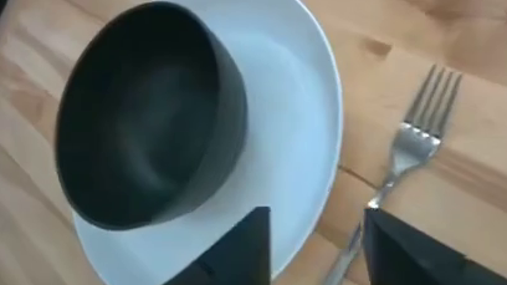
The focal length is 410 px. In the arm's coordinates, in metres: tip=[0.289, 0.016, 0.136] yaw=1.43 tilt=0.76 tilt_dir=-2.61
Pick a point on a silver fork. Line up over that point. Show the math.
Silver fork: at (421, 127)
Spot straight below the gripper: (437, 234)
Gap right in the image ≈ -0.005 m
Gap up in the image ≈ 0.065 m
Image right, in the arm's axes = (cos(yaw), sin(yaw)) = (cos(1.43), sin(1.43)) = (0.140, 0.990)
Image up, in the arm's axes = (-sin(yaw), cos(yaw)) = (-0.990, 0.140)
Move = gap right × image right + gap up × image up = -0.005 × (0.140, 0.990) + 0.065 × (-0.990, 0.140) = (-0.065, 0.004) m
Target = tip + move = (0.289, 0.016) + (-0.065, 0.004) = (0.224, 0.020) m
Length of the move = √((-0.065)² + 0.004²) = 0.065 m
Lined up to begin with (within 0.02 m)? 0.065 ≥ 0.02, so no
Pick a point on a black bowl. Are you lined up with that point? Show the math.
Black bowl: at (150, 123)
Spot straight below the gripper: (437, 234)
Gap right in the image ≈ -0.203 m
Gap up in the image ≈ 0.086 m
Image right, in the arm's axes = (cos(yaw), sin(yaw)) = (cos(1.43), sin(1.43)) = (0.140, 0.990)
Image up, in the arm's axes = (-sin(yaw), cos(yaw)) = (-0.990, 0.140)
Move = gap right × image right + gap up × image up = -0.203 × (0.140, 0.990) + 0.086 × (-0.990, 0.140) = (-0.114, -0.189) m
Target = tip + move = (0.289, 0.016) + (-0.114, -0.189) = (0.175, -0.173) m
Length of the move = √((-0.114)² + (-0.189)²) = 0.221 m
Lined up (within 0.02 m)? 0.221 ≥ 0.02, so no
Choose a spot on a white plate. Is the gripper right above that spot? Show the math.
White plate: at (259, 19)
Spot straight below the gripper: (437, 234)
Gap right in the image ≈ -0.120 m
Gap up in the image ≈ 0.165 m
Image right, in the arm's axes = (cos(yaw), sin(yaw)) = (cos(1.43), sin(1.43)) = (0.140, 0.990)
Image up, in the arm's axes = (-sin(yaw), cos(yaw)) = (-0.990, 0.140)
Move = gap right × image right + gap up × image up = -0.120 × (0.140, 0.990) + 0.165 × (-0.990, 0.140) = (-0.180, -0.096) m
Target = tip + move = (0.289, 0.016) + (-0.180, -0.096) = (0.109, -0.080) m
Length of the move = √((-0.180)² + (-0.096)²) = 0.204 m
Lined up (within 0.02 m)? 0.204 ≥ 0.02, so no
